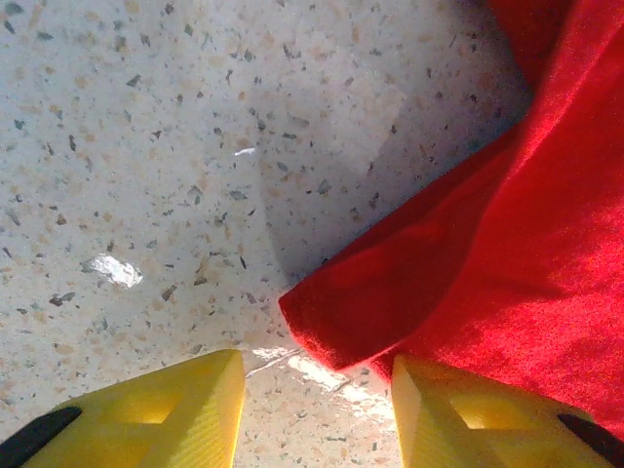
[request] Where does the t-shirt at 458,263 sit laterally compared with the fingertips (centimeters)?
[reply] 3.6 right
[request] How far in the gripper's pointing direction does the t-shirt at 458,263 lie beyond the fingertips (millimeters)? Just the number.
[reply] 16
